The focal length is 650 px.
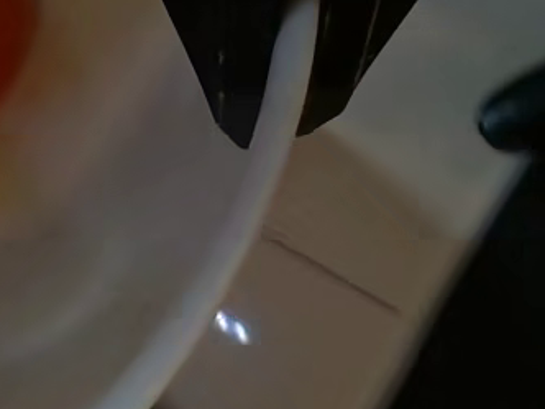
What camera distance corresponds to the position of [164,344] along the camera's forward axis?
7.4 centimetres

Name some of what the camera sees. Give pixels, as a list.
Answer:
- white bowl (13, 363)

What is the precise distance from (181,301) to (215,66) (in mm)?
28

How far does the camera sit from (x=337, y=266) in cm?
74.4

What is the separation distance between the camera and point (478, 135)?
706mm

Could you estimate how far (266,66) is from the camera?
0.078m

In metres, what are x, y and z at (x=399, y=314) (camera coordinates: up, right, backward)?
(-0.122, 0.139, -0.733)

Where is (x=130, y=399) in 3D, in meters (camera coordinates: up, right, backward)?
(-0.023, -0.017, -0.074)

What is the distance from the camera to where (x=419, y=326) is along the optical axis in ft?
2.392

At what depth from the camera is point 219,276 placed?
7.4 centimetres

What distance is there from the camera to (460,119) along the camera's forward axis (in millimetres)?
709

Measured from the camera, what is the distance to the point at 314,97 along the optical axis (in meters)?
0.085

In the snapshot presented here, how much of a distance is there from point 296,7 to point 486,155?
66.9 centimetres
